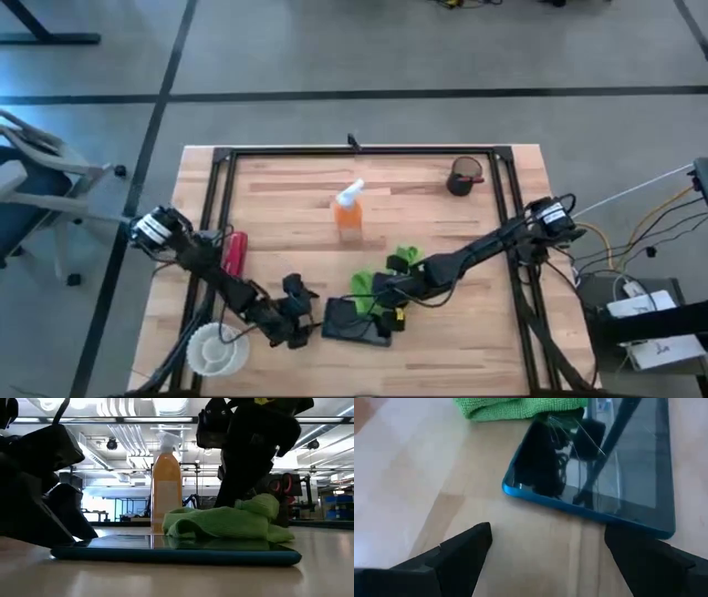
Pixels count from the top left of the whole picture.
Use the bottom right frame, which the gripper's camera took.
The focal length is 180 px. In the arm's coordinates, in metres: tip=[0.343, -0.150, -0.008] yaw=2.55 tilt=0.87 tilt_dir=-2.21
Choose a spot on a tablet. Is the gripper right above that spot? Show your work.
Tablet: pixel (614, 459)
Going straight down, the gripper lands at: (548, 530)
Gap right in the image: about 0.046 m
Gap up in the image: about 0.046 m
Image right, in the arm's axes = (cos(yaw), sin(yaw)) = (cos(2.55), sin(2.55)) = (-0.830, 0.558)
Image up, in the arm's axes = (-sin(yaw), cos(yaw)) = (-0.558, -0.830)
Move = gap right * image right + gap up * image up = 0.046 * (-0.830, 0.558) + 0.046 * (-0.558, -0.830) = (-0.064, -0.013) m
New position = tip + move = (0.343, -0.150) + (-0.064, -0.013) = (0.279, -0.163) m
Length of the move = sqrt((-0.064)^2 + (-0.013)^2) = 0.065 m
Lined up (within 0.02 m)? 0.065 >= 0.02, so no
